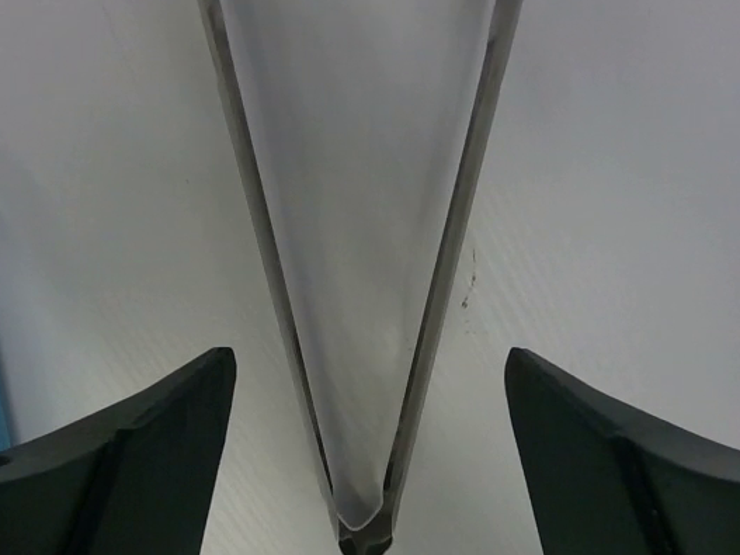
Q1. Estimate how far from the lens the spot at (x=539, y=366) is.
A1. Close to 12.8 centimetres.

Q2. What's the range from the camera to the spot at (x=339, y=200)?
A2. About 20.7 centimetres from the camera.

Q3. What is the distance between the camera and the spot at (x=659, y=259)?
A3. The camera is 22.7 centimetres from the spot at (x=659, y=259).

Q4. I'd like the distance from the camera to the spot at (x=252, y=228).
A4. The camera is 20.5 centimetres from the spot at (x=252, y=228).

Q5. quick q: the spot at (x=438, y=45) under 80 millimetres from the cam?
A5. no

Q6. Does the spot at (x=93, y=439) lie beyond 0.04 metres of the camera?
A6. yes

